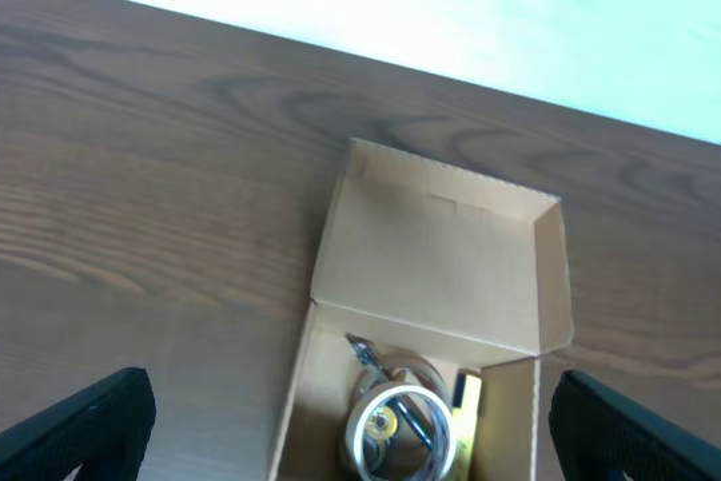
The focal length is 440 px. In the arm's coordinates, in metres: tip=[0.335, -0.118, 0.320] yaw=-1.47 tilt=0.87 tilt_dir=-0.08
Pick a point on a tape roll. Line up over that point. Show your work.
Tape roll: pixel (386, 392)
Where the gripper would land: (274, 413)
Offset right in the picture ≈ 0.086 m
Offset up in the picture ≈ 0.016 m
Picture right, in the arm's axes = (cos(yaw), sin(yaw)) = (cos(-1.47), sin(-1.47)) = (0.101, -0.995)
Picture up, in the arm's axes = (-sin(yaw), cos(yaw)) = (0.995, 0.101)
Move = offset right × picture right + offset up × picture up = 0.086 × (0.101, -0.995) + 0.016 × (0.995, 0.101) = (0.025, -0.084) m
Goal = tip + move = (0.335, -0.118) + (0.025, -0.084) = (0.360, -0.202) m
Length of the move = √(0.025² + (-0.084)²) = 0.088 m
Lined up before the move (within 0.02 m)? 0.088 ≥ 0.02, so no
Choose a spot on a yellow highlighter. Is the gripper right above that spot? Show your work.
Yellow highlighter: pixel (469, 382)
Where the gripper would land: (274, 413)
Offset right in the picture ≈ 0.183 m
Offset up in the picture ≈ 0.029 m
Picture right, in the arm's axes = (cos(yaw), sin(yaw)) = (cos(-1.47), sin(-1.47)) = (0.101, -0.995)
Picture up, in the arm's axes = (-sin(yaw), cos(yaw)) = (0.995, 0.101)
Move = offset right × picture right + offset up × picture up = 0.183 × (0.101, -0.995) + 0.029 × (0.995, 0.101) = (0.047, -0.179) m
Goal = tip + move = (0.335, -0.118) + (0.047, -0.179) = (0.382, -0.297) m
Length of the move = √(0.047² + (-0.179)²) = 0.185 m
Lined up (within 0.02 m)? 0.185 ≥ 0.02, so no
